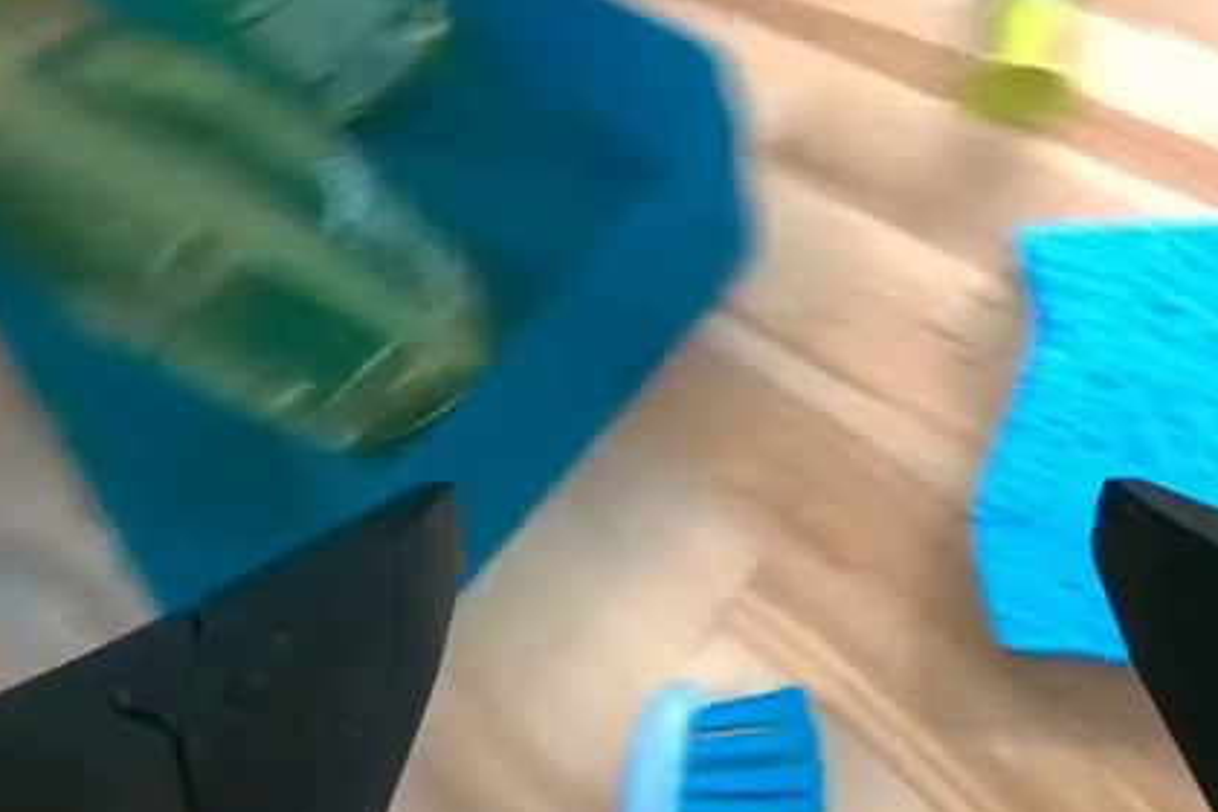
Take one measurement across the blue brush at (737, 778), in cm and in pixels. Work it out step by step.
Physical span ~ 4.4 cm
Opposite edges: (619, 778), (822, 778)
Apparent span = 822 - 619 = 203 px
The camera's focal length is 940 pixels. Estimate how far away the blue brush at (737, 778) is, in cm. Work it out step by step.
Distance from the camera = focal length * physical span / apparent span = 940 * 4.4 / 203 = 20.4 cm
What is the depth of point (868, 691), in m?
0.223
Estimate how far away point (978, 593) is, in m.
0.224
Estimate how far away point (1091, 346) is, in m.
0.224
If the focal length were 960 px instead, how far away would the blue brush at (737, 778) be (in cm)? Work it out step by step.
Distance from the camera = focal length * physical span / apparent span = 960 * 4.4 / 203 = 20.8 cm
